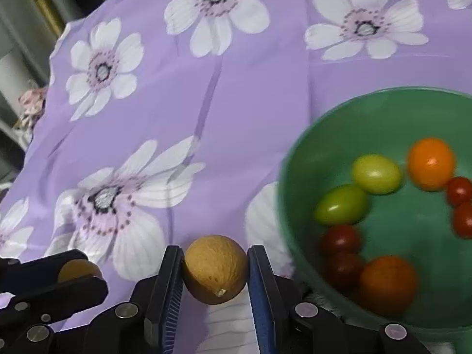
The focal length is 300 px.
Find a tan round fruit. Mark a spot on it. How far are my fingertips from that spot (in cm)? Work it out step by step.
Where the fingertips would meet: at (218, 259), depth ~ 12.9 cm
Tan round fruit: at (215, 269), depth ~ 10.5 cm
Ahead = object depth - fingertip depth = 10.5 - 12.9 = -2.4 cm
Right of the fingertips ~ -0.1 cm
Down from the fingertips ~ -0.3 cm
Straight-line distance = sqrt(ahead**2 + right**2 + down**2) = sqrt((-2.4)**2 + (-0.1)**2 + (-0.3)**2) = 2.4 cm
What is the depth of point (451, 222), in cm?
18.7
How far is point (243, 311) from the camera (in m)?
0.211
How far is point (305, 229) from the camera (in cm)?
21.9
